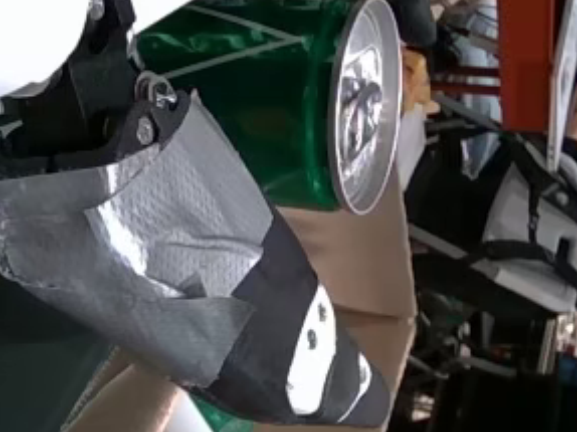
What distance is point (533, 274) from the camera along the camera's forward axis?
221.9 centimetres

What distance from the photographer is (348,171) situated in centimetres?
18.3

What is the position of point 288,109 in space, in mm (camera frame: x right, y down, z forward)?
(0, -24, 176)

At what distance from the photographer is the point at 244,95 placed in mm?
180

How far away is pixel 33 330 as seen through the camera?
208 millimetres

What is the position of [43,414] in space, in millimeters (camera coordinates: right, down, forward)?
(-58, 47, 189)

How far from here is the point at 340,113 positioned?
17.2 centimetres

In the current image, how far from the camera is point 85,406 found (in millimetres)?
189

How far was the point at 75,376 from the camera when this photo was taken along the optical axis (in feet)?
0.640

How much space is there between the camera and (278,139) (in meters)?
0.180

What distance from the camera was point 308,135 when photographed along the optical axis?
176 millimetres
